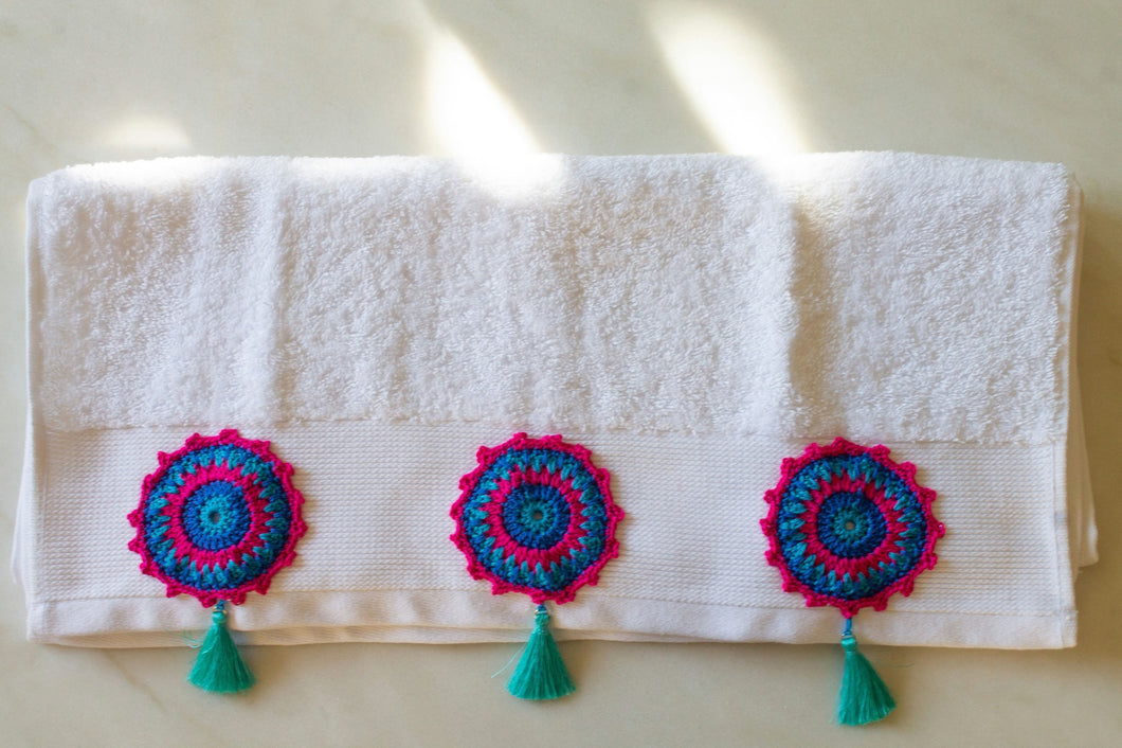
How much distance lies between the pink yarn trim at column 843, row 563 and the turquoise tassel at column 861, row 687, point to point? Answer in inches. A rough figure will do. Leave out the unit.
2
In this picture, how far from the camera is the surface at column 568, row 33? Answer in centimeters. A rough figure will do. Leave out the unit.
49
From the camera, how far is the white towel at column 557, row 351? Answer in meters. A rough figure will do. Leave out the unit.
0.45
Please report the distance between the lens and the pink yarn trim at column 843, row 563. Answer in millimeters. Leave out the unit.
449
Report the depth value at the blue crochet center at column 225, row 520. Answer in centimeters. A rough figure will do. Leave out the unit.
45
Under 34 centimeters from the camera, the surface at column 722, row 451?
no
